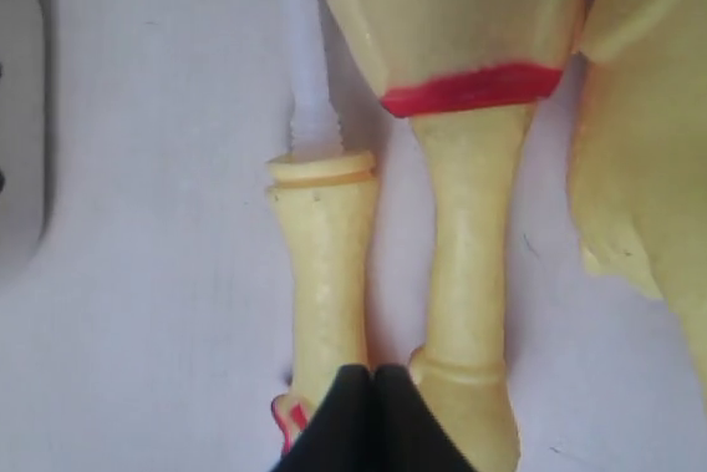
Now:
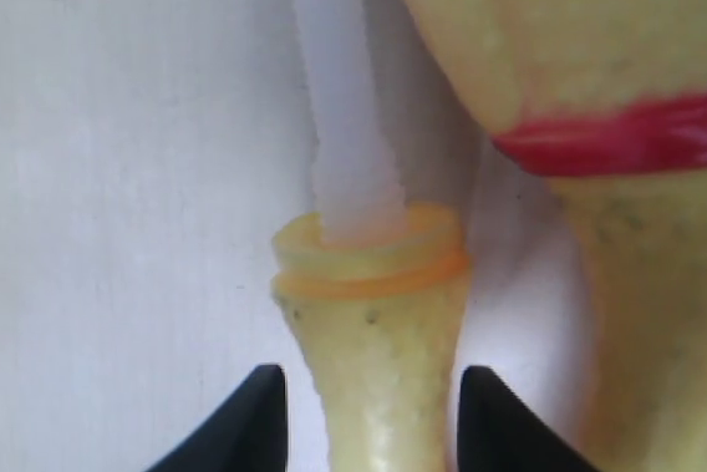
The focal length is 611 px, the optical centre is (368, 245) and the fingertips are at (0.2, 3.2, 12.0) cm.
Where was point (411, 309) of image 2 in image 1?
[339, 194]
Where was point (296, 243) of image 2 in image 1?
[279, 161]
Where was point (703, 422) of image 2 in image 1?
[483, 247]
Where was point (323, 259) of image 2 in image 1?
[292, 168]
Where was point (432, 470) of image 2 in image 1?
[352, 297]
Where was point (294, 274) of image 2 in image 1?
[277, 179]
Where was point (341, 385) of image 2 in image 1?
[299, 239]
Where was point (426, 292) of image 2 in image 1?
[347, 185]
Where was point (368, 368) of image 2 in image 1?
[314, 227]
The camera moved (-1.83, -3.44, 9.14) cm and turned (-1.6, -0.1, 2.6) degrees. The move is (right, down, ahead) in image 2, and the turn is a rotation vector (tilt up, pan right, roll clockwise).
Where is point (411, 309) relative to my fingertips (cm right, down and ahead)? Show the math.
Match in image 1: (339, 194)
Lens distortion: small
Corrected for the turn = (339, 194) rotated by (1.6, 0.1, -2.6) degrees = (337, 178)
Parallax in y = 178 - 309 = -131 px
Pixels from centre = 178 - 245 = -67 px
Depth = (focal length * move down - pixels from centre * move ahead) / parallax = (611 * (-3.44) - (-67) * 9.14) / (-131) = (-2101.84 - (-612.38)) / (-131) = -1489.46 / (-131) = 11.4 cm
Right of the camera = (x - centre x) * depth / focal length = (411 - 368) * 11.4 / 611 = 0.8 cm
Down from the camera = (y - centre y) * depth / focal length = (309 - 245) * 11.4 / 611 = 1.2 cm
Offset = (right, down, depth) - fingertips = (0.8, 1.2, 11.4) - (0.2, 3.2, 12.0) = (0.6, -2.0, -0.6) cm
Between the fingers? no
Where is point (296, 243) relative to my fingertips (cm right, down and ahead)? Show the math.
Match in image 1: (279, 161)
Lens distortion: small
Corrected for the turn = (279, 161) rotated by (1.6, 0.1, -2.6) degrees = (276, 148)
Parallax in y = 148 - 243 = -95 px
Pixels from centre = 148 - 245 = -97 px
Depth = (focal length * move down - pixels from centre * move ahead) / parallax = (611 * (-3.44) - (-97) * 9.14) / (-95) = (-2101.84 - (-886.58)) / (-95) = -1215.26 / (-95) = 12.8 cm
Right of the camera = (x - centre x) * depth / focal length = (296 - 368) * 12.8 / 611 = -1.5 cm
Down from the camera = (y - centre y) * depth / focal length = (243 - 245) * 12.8 / 611 = 0.0 cm
Offset = (right, down, depth) - fingertips = (-1.5, 0.0, 12.8) - (0.2, 3.2, 12.0) = (-1.7, -3.2, 0.8) cm
Between the fingers? no
